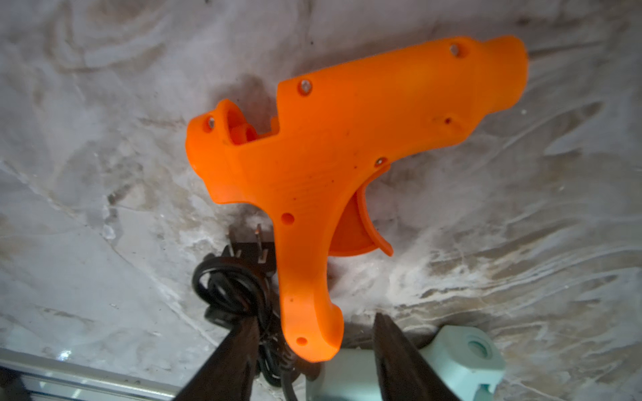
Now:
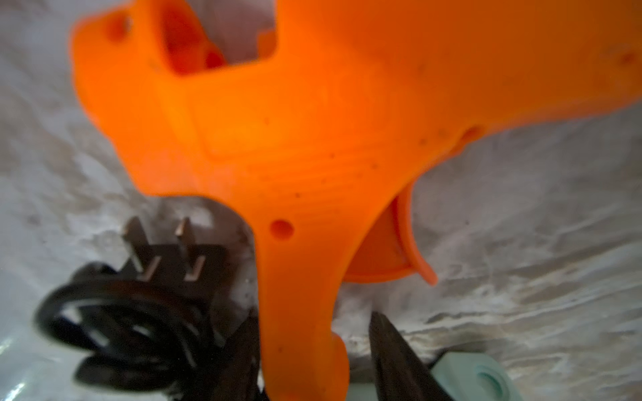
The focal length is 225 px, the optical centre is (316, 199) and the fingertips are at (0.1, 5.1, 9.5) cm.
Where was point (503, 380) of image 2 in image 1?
[489, 345]
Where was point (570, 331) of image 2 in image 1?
[541, 301]
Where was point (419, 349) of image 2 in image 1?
[419, 320]
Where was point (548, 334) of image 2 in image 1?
[523, 304]
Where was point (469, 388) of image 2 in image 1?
[463, 353]
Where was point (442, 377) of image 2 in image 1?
[440, 344]
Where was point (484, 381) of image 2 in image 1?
[474, 347]
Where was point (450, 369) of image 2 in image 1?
[447, 338]
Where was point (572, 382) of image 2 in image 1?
[560, 348]
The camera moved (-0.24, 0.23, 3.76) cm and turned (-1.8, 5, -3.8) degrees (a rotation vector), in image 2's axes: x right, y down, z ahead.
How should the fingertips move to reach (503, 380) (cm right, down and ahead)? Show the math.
Match in image 1: (489, 345)
Lens distortion: small
Corrected for the turn = (489, 345) rotated by (1.8, -5, 3.8) degrees = (448, 337)
Shift in x = 448 - 503 = -55 px
Pixels from centre = 448 - 316 = 132 px
Depth = (focal length · move right - pixels from centre · move ahead) / shift = (225 · (-0.24) - 132 · 3.76) / (-55) = (-54 - 496.32) / (-55) = -550.32 / (-55) = 10.0 cm
Right of the camera ≈ 8.4 cm
Down from the camera ≈ 7.5 cm
From the fingertips = (right, down, depth) - fingertips = (8.4, 7.5, 10.0) - (0.1, 5.1, 9.5) = (8.3, 2.4, 0.5) cm
Would the fingertips close on that exact spot? no
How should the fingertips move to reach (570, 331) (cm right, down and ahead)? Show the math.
Match in image 1: (541, 301)
Lens distortion: small
Corrected for the turn = (541, 301) rotated by (1.8, -5, 3.8) degrees = (496, 298)
Shift in x = 496 - 570 = -74 px
Pixels from centre = 496 - 316 = 180 px
Depth = (focal length · move right - pixels from centre · move ahead) / shift = (225 · (-0.24) - 180 · 3.76) / (-74) = (-54 - 676.8) / (-74) = -730.8 / (-74) = 9.9 cm
Right of the camera ≈ 11.2 cm
Down from the camera ≈ 5.4 cm
From the fingertips = (right, down, depth) - fingertips = (11.2, 5.4, 9.9) - (0.1, 5.1, 9.5) = (11.1, 0.3, 0.4) cm
Would the fingertips close on that exact spot? no
